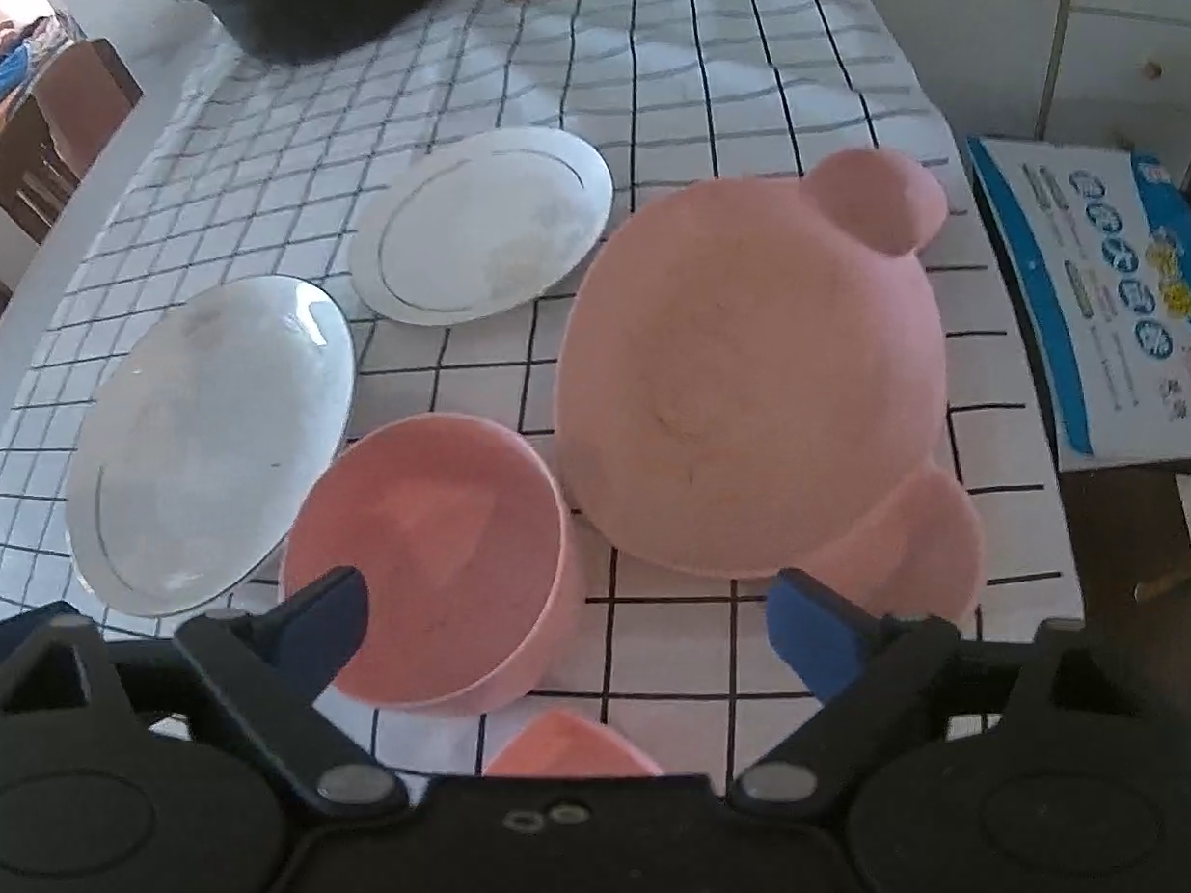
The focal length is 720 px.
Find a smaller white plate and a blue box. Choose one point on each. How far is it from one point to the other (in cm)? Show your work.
Smaller white plate: at (479, 227), depth ≈ 40.5 cm
Blue box: at (1127, 293), depth ≈ 58.1 cm
Offset in the image plane ≈ 63.7 cm
Depth offset = 58.1 - 40.5 = 17.6 cm
Distance = √(offset in the image plane² + depth offset²) = √(63.7² + 17.6²) = 66.1 cm
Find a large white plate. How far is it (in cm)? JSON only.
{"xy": [209, 443], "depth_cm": 37.1}
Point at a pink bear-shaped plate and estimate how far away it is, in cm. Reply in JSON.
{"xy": [751, 369], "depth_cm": 31.2}
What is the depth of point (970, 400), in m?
0.278
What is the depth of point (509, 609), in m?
0.283
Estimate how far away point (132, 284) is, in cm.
49.0
